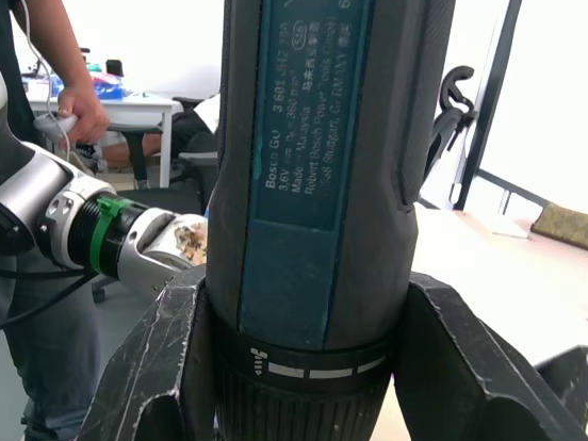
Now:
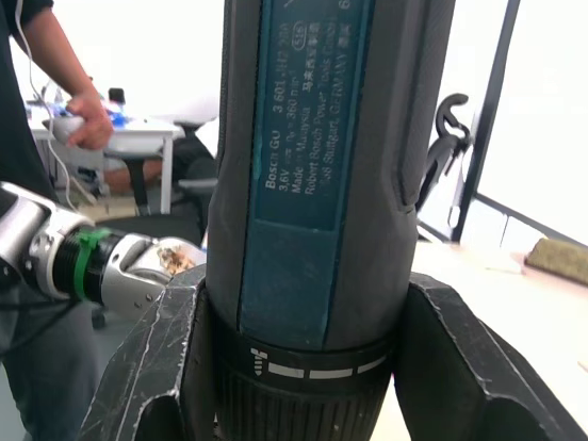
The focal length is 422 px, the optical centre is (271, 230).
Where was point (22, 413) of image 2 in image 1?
[24, 379]
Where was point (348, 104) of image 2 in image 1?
on the gripper
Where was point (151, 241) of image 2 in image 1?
moved
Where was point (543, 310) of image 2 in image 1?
[550, 272]
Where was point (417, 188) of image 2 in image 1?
on the gripper
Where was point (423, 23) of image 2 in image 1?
on the gripper
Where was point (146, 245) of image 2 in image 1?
moved
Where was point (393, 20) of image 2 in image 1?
on the gripper
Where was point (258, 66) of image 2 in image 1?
on the gripper
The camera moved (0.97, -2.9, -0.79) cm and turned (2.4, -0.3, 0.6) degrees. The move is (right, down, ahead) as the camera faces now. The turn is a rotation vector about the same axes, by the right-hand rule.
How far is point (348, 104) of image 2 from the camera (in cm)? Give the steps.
Same point in image 1: it moves with the camera, so can't triangulate
Depth ≈ 5.9 cm
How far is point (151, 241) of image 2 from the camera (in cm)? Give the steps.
Same point in image 1: it moved, so can't triangulate
Depth ≈ 28.5 cm
